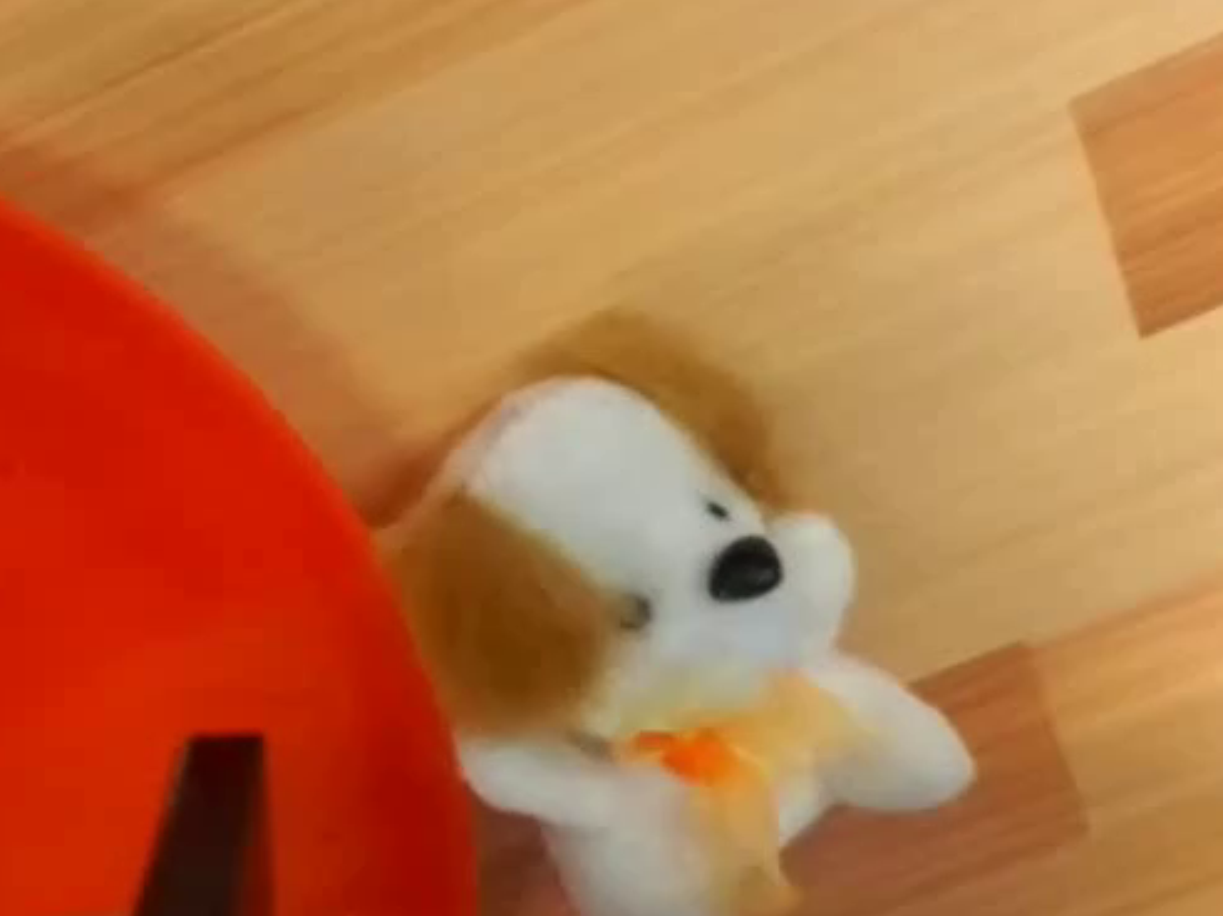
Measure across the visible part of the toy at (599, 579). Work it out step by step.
Physical size ≈ 6.3 cm
Edges: (476, 417), (795, 838)
Size in the image = √((795 - 476)² + (838 - 417)²) = 528 px
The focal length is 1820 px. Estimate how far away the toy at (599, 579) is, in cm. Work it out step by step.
Distance from the camera = focal length × physical size / size in the image = 1820 × 6.3 / 528 = 21.7 cm
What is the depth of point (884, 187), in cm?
21.2
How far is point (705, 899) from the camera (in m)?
0.215
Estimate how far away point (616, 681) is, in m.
0.207
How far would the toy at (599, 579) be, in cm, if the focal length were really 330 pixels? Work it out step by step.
Distance from the camera = focal length × physical size / size in the image = 330 × 6.3 / 528 = 3.9 cm
